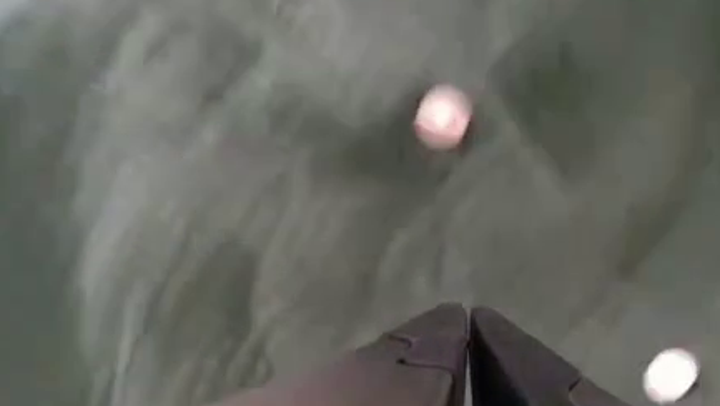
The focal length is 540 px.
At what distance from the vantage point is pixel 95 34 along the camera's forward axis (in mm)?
153

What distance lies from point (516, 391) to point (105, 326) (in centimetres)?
12.0

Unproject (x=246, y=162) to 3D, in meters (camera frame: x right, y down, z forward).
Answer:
(-0.030, -0.011, 0.151)

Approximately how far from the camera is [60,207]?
15.2cm

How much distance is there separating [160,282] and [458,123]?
9.1 cm

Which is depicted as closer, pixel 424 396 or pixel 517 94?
pixel 424 396

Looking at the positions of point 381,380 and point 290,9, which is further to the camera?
point 290,9

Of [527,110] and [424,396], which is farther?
[527,110]

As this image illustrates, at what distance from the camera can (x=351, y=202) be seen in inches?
5.88

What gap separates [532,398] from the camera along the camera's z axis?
64 mm

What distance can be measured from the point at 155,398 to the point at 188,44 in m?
0.095

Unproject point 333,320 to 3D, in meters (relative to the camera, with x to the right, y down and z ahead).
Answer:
(-0.007, 0.032, 0.147)

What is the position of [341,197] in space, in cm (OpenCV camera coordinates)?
(-0.5, -0.1, 15.0)

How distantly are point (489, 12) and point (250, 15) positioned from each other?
6.6 centimetres

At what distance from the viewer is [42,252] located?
5.97 inches

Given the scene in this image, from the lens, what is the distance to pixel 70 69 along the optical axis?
153 millimetres

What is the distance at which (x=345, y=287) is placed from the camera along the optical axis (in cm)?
14.8

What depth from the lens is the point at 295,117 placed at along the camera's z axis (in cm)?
15.1

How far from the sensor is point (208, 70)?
0.499 ft

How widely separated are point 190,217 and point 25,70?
2.29 inches

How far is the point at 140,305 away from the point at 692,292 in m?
0.162
